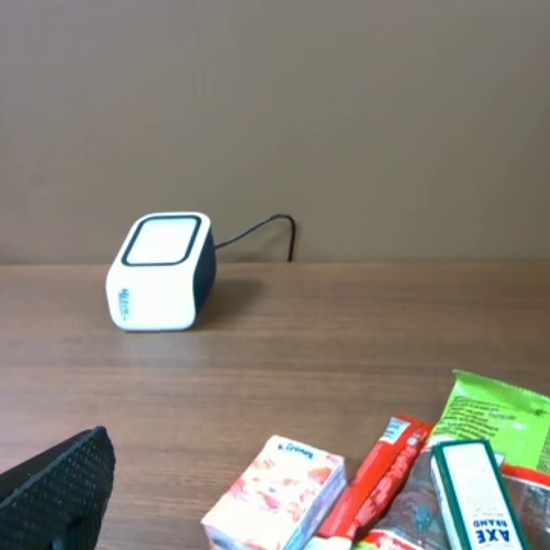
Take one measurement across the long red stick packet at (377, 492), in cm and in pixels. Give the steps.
True span ≈ 2.5 cm
Edge pixels: (355, 478), (390, 501)
Span in pixels = √((390 − 355)² + (501 − 478)²) = 42 px
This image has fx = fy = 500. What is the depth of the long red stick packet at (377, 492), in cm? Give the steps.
Depth = focal length × true span ÷ span in pixels = 500 × 2.5 ÷ 42 = 29.8 cm
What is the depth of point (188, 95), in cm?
57.3
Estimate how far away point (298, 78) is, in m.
0.552
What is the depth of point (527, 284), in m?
0.555
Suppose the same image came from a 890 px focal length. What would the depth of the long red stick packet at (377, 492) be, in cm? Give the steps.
Depth = focal length × true span ÷ span in pixels = 890 × 2.5 ÷ 42 = 53.0 cm
